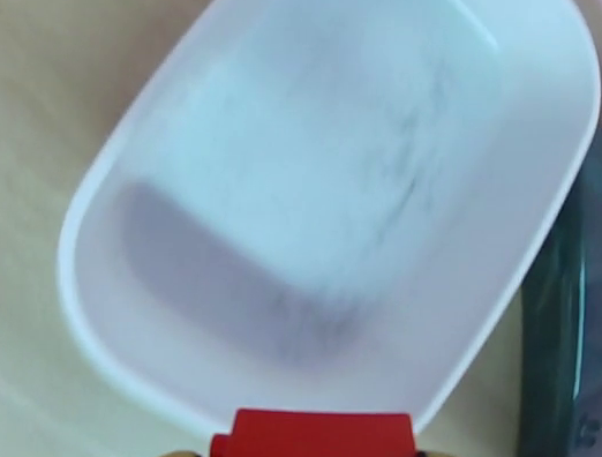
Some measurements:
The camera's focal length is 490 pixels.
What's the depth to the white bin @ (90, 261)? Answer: Approximately 15.6 centimetres.
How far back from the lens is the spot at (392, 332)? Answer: Approximately 23.3 centimetres.
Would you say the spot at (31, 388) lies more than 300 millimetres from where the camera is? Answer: No.
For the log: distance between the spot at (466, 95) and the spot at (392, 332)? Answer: Approximately 13.2 centimetres.
